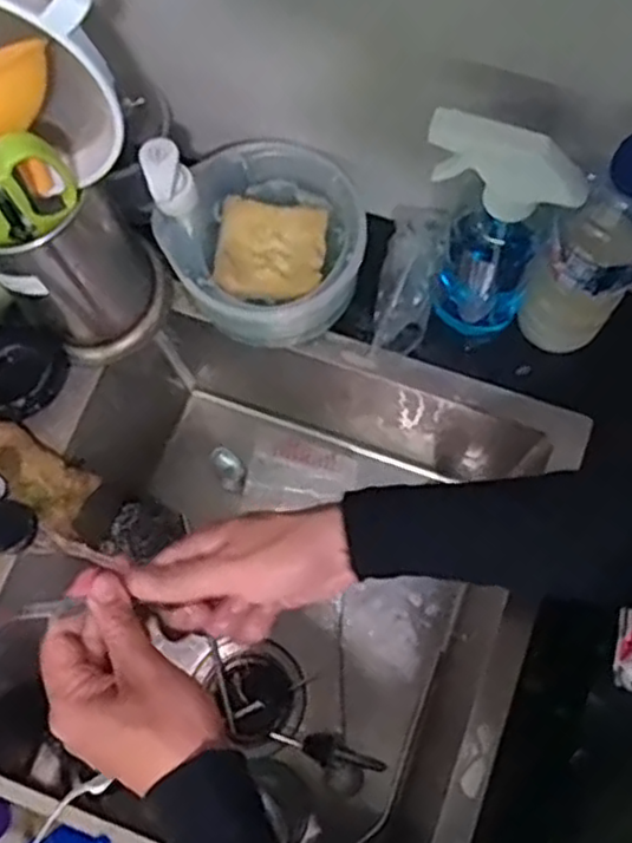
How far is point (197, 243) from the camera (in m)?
0.59
